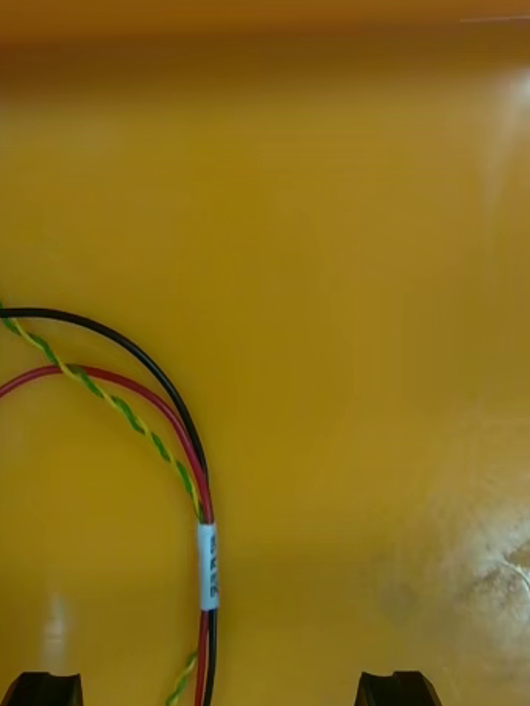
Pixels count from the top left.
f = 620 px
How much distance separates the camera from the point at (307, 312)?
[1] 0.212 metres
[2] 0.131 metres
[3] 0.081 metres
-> 2
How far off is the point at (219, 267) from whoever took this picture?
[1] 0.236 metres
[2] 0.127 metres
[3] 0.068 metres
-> 2
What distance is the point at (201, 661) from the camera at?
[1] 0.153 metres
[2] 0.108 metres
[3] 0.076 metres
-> 1
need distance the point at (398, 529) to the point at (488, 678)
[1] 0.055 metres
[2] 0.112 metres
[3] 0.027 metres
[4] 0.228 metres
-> 1
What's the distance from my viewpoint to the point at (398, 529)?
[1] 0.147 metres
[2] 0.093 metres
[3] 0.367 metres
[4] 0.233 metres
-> 1
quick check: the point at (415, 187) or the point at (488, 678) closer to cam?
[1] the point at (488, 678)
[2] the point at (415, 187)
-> 2
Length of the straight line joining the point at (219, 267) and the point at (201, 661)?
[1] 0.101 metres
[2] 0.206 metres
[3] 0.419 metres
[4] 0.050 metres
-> 1
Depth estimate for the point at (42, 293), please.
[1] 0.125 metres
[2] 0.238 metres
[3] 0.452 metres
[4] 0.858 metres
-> 1
